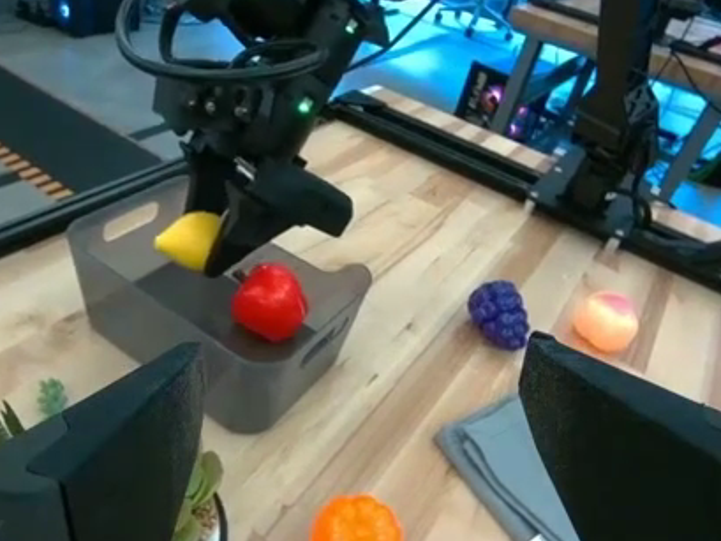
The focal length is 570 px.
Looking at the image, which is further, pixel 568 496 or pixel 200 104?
pixel 200 104

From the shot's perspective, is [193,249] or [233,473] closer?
[233,473]

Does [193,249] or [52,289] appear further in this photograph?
[52,289]

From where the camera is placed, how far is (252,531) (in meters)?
0.336

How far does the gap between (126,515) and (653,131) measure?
699 millimetres

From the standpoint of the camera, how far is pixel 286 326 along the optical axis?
1.426 ft

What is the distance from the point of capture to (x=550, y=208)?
728 millimetres

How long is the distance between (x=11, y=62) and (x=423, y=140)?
307.2 cm

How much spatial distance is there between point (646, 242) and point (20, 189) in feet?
6.990

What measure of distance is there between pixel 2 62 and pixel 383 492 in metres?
3.463

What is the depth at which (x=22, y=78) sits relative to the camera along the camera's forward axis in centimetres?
281.0

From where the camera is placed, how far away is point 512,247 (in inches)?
26.24

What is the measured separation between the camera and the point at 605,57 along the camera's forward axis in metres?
0.594

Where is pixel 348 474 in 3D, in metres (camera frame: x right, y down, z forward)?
(-0.009, 0.136, 0.383)

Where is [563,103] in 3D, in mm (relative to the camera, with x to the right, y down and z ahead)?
(991, -828, 2907)

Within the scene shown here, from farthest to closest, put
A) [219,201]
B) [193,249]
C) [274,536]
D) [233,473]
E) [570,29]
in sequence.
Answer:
[570,29] → [219,201] → [193,249] → [233,473] → [274,536]

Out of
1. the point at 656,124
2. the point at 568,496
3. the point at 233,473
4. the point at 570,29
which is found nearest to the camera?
the point at 568,496

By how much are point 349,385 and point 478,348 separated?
13.3 cm

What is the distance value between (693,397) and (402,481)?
0.300m

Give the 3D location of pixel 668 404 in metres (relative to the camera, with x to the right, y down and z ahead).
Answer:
(0.040, 0.018, 0.079)

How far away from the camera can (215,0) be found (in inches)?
12.86

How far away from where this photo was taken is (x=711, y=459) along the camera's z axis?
2.56 inches

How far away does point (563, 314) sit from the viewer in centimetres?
58.4
